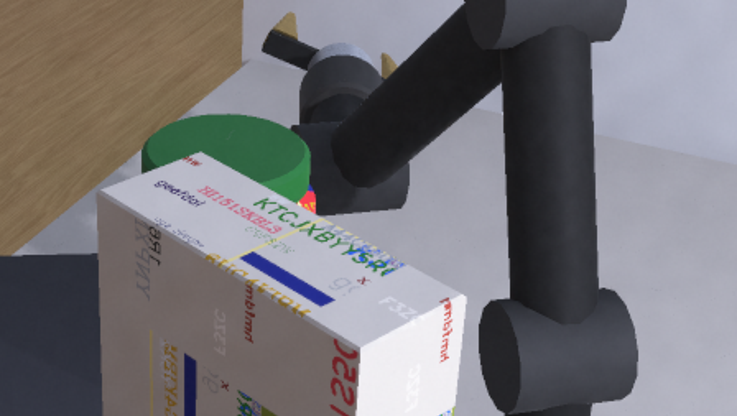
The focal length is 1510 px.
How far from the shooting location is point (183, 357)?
37.8 cm

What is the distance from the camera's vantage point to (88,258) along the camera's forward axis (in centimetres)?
66.6

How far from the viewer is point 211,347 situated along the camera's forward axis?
0.367 meters

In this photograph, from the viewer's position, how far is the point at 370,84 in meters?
1.147

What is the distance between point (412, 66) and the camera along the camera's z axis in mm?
956

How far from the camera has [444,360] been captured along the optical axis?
0.354 meters

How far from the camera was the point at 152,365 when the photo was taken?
39.0 cm

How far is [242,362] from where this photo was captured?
1.181 ft
